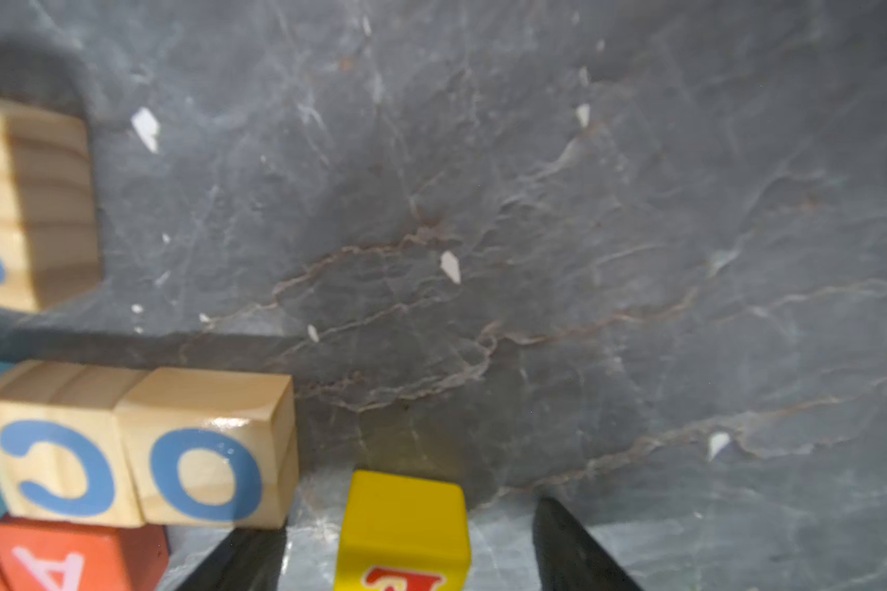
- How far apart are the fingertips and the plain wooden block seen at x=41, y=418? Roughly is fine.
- Around 84 mm, I'd say.
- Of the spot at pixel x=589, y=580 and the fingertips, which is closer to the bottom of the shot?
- The spot at pixel x=589, y=580 is nearer the bottom of the shot than the fingertips.
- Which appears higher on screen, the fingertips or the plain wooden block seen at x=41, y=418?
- The plain wooden block seen at x=41, y=418 is higher in the picture.
